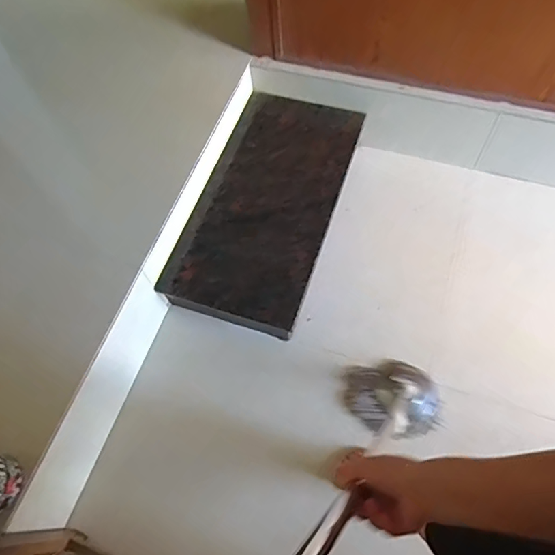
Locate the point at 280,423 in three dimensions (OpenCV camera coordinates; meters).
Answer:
(0.008, 0.398, 1.261)

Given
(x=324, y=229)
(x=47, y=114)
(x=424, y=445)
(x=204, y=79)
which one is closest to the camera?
(x=424, y=445)

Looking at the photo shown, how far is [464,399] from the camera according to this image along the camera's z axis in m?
1.224

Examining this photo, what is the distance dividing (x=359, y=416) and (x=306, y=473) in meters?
0.203

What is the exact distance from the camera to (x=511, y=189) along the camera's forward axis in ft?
5.281

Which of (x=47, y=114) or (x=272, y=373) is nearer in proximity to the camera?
(x=272, y=373)

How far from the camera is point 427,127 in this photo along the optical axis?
59.20 inches

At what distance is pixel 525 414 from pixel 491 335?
0.314m

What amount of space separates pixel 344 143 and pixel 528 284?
0.728 meters

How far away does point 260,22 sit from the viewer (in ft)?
4.454

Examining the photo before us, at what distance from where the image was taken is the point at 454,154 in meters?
1.569

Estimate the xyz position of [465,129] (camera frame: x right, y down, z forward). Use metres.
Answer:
(0.598, -0.472, 1.473)

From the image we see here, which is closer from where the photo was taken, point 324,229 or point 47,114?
point 324,229

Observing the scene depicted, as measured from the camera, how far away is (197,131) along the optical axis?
1.483 metres

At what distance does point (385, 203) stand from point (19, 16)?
1.983 metres

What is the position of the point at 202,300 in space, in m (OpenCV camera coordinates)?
(-0.202, 0.062, 1.251)

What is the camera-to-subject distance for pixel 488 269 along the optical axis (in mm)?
1496

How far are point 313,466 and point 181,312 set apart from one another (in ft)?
1.825

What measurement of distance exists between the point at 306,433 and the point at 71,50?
2.188 m

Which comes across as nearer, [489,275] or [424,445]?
[424,445]

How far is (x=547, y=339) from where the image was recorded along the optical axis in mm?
1414

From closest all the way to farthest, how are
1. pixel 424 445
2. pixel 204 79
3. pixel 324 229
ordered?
pixel 424 445
pixel 324 229
pixel 204 79

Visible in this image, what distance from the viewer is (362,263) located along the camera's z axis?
5.012 feet
